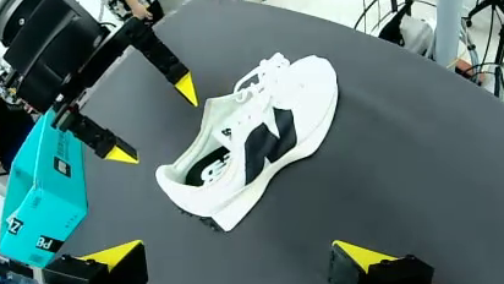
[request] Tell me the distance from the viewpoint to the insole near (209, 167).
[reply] 346 millimeters.
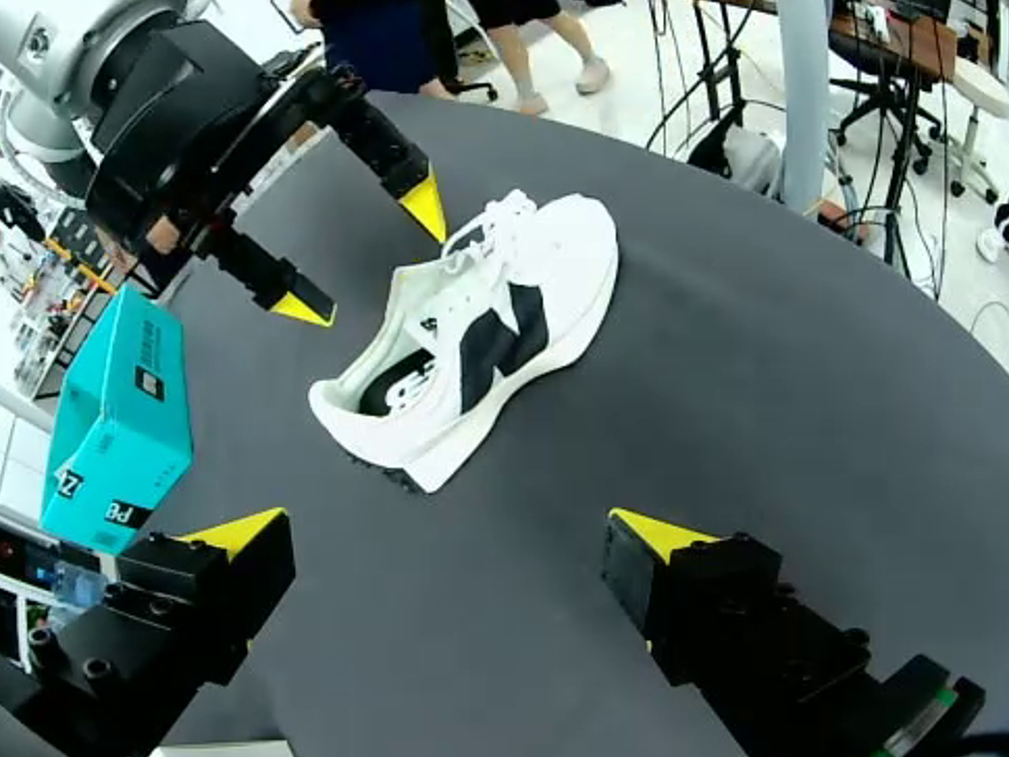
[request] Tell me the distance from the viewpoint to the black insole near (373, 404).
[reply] 339 millimeters.
